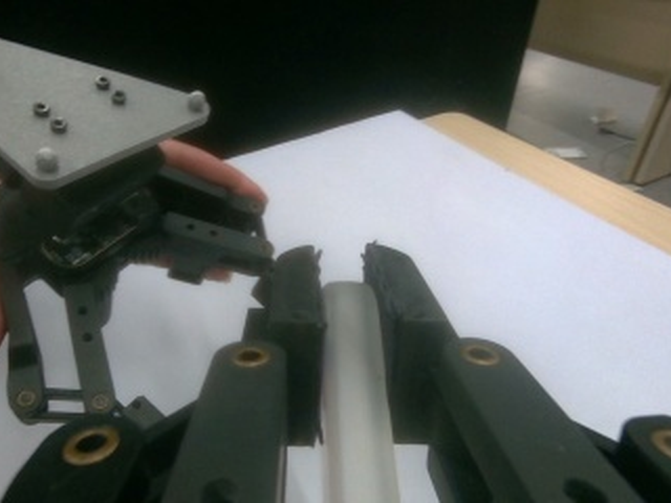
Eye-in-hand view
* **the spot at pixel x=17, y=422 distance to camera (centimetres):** 27.5
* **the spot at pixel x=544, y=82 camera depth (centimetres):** 238.8
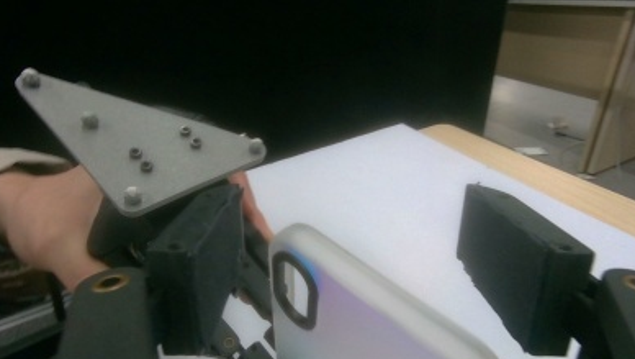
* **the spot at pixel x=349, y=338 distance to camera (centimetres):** 10.2
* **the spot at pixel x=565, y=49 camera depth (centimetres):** 147.5
